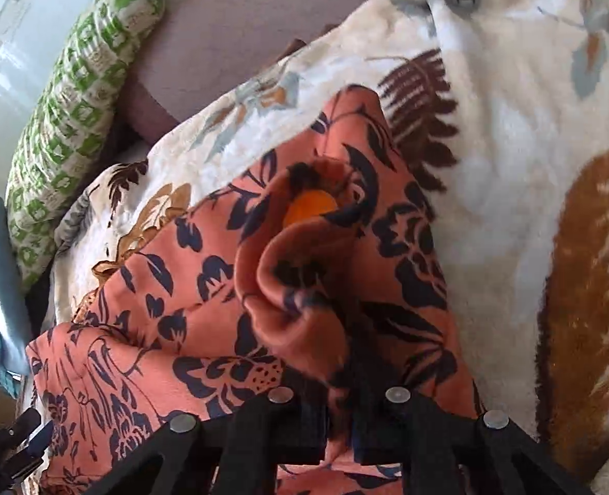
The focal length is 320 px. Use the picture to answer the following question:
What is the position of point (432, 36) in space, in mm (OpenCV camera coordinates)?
(101, -174, 202)

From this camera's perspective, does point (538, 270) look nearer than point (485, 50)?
Yes

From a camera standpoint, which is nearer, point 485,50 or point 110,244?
point 485,50

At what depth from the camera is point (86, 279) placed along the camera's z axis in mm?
372

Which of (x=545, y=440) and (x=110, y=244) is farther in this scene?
(x=110, y=244)

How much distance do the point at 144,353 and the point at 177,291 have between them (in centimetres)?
4.8

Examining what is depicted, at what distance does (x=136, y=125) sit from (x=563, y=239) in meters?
0.56

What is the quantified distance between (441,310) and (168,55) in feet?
1.49

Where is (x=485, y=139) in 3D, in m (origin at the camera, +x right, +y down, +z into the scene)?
(0.097, -0.059, 0.145)

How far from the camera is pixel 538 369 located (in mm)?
93

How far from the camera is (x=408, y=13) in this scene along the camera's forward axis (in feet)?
0.74

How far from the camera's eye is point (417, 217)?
127 mm

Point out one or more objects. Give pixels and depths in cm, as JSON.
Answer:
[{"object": "garment", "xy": [161, 334], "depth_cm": 19.8}]

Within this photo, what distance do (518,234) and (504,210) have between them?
14 millimetres

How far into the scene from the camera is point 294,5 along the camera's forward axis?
1.032 ft

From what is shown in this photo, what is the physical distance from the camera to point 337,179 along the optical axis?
125 mm

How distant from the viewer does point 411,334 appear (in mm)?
103

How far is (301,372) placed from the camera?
0.286ft
